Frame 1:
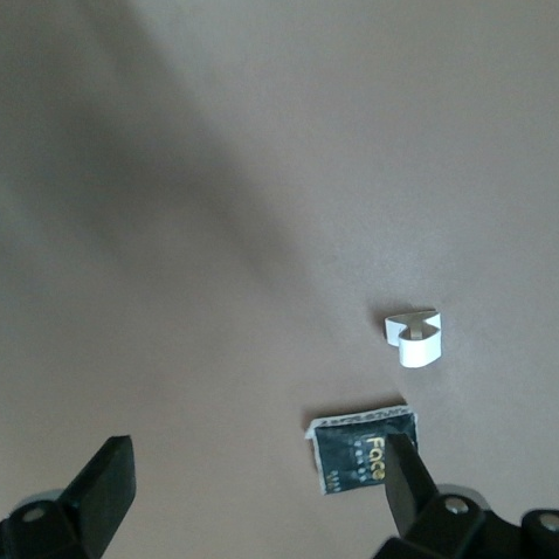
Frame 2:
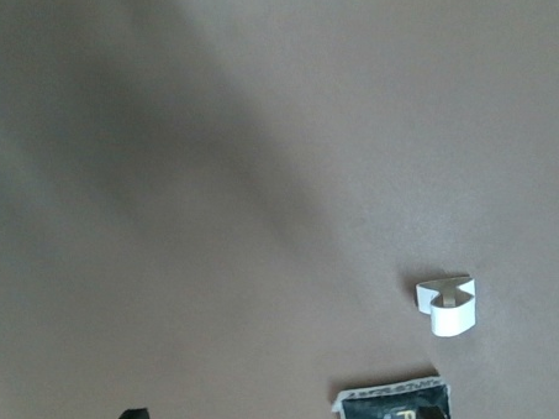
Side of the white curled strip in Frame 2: right.
